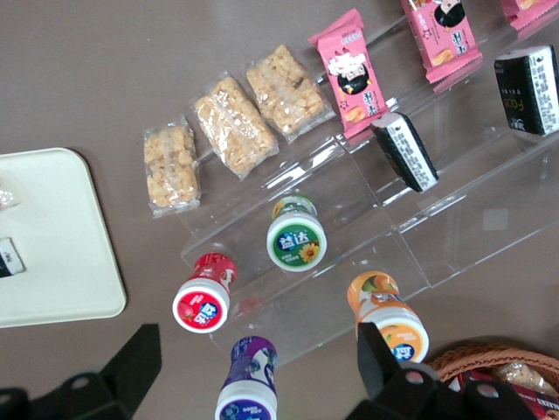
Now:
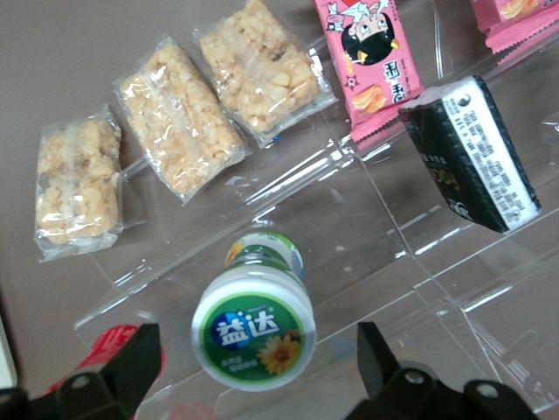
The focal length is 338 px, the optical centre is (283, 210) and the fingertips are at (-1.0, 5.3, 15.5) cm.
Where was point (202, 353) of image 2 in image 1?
[272, 253]
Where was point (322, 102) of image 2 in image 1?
[326, 115]
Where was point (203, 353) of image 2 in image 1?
[273, 253]
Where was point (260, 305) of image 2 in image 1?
[300, 229]
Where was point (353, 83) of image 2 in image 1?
[345, 105]
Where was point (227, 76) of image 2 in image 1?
[266, 98]
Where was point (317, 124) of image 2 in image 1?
[322, 125]
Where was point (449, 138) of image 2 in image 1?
[391, 146]
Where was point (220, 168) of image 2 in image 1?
[264, 157]
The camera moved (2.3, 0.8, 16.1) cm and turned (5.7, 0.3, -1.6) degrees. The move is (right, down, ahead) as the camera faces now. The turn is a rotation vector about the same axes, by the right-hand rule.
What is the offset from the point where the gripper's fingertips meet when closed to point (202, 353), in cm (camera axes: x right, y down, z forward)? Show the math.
Same point in image 1: (272, 253)
Lens distortion: small
Without the rotation = (272, 253) rotated by (-5.7, -0.3, 1.6) degrees = (268, 287)
Parallax in x = 268 - 202 = 66 px
Pixels from centre = 268 - 283 = -15 px
Depth = (focal length * move right - pixels from centre * move ahead) / parallax = (338 * 2.3 - (-15) * 16.1) / 66 = (777.4 - (-241.5)) / 66 = 1018.9 / 66 = 15.4 cm
Right of the camera = (x - centre x) * depth / focal length = (202 - 283) * 15.4 / 338 = -3.7 cm
Down from the camera = (y - centre y) * depth / focal length = (353 - 210) * 15.4 / 338 = 6.5 cm
Offset = (right, down, depth) - fingertips = (-3.7, 6.5, 15.4) - (-1.0, 5.3, 15.5) = (-2.7, 1.2, -0.1) cm
If I closed now, would that point be between the fingertips? maybe
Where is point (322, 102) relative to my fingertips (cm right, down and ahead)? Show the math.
Same point in image 1: (326, 115)
Lens distortion: small
Without the rotation = (326, 115) rotated by (-5.7, -0.3, 1.6) degrees = (325, 152)
Parallax in y = 152 - 102 = 50 px
Pixels from centre = 152 - 210 = -58 px
Depth = (focal length * move down - pixels from centre * move ahead) / parallax = (338 * 0.8 - (-58) * 16.1) / 50 = (270.4 - (-933.8)) / 50 = 1204.2 / 50 = 24.1 cm
Right of the camera = (x - centre x) * depth / focal length = (322 - 283) * 24.1 / 338 = 2.8 cm
Down from the camera = (y - centre y) * depth / focal length = (102 - 210) * 24.1 / 338 = -7.7 cm
Offset = (right, down, depth) - fingertips = (2.8, -7.7, 24.1) - (-1.0, 5.3, 15.5) = (3.8, -13.0, 8.6) cm
If I closed now, would that point be between the fingertips? no
